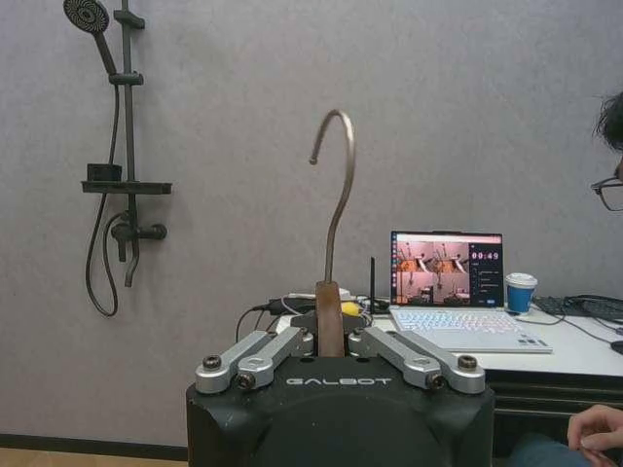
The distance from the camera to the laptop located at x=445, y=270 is 3.8 feet.
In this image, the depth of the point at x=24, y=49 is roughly 4.4 feet.
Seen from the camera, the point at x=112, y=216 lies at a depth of 4.6 feet.
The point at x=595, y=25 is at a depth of 3.9 feet.
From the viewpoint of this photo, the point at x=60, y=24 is 4.3 feet away.
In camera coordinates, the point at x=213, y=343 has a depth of 4.8 feet.
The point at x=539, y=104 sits 4.1 feet from the camera.
